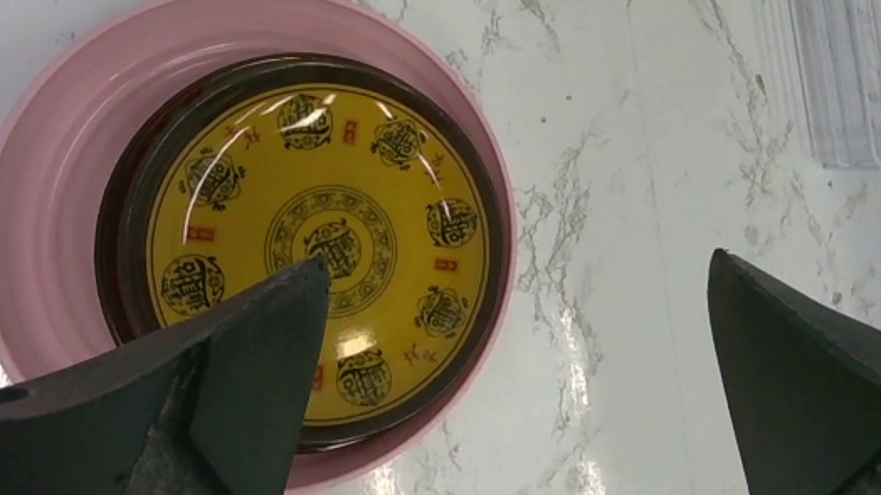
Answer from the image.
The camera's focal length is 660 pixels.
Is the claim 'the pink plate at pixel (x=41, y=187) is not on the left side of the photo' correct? no
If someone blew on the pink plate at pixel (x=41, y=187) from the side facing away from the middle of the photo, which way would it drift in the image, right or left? right
